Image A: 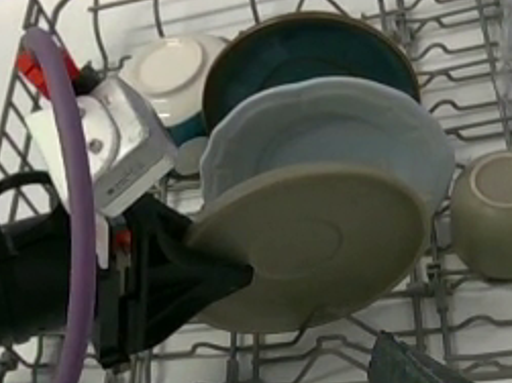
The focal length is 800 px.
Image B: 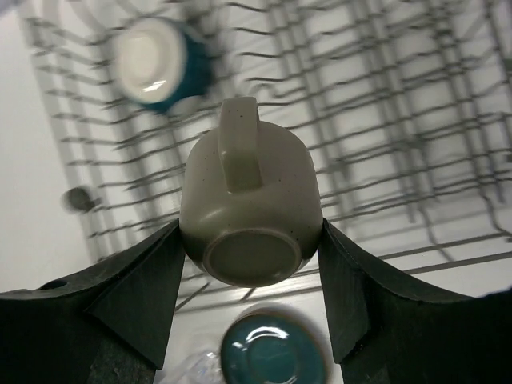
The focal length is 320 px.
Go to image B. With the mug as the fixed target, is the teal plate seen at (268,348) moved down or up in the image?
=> Up.
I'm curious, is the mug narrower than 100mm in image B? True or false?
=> True.
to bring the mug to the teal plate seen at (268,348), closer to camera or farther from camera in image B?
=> Farther.
